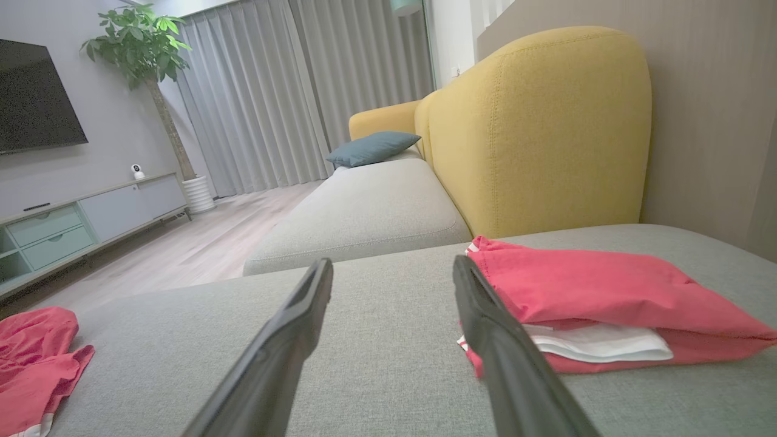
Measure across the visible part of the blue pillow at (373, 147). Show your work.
Physical size ≈ 52.8 cm
Edges: (332, 162), (414, 134)
Apparent size = √((414 - 332)² + (162 - 134)²) = 87 px
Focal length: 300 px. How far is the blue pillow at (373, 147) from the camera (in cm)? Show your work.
Distance = focal length × physical size / apparent size = 300 × 52.8 / 87 = 182.1 cm
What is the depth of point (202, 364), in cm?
30.4
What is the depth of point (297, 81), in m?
3.437
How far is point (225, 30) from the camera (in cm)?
323.4
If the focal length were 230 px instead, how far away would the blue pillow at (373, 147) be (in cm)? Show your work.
Distance = focal length × physical size / apparent size = 230 × 52.8 / 87 = 139.6 cm
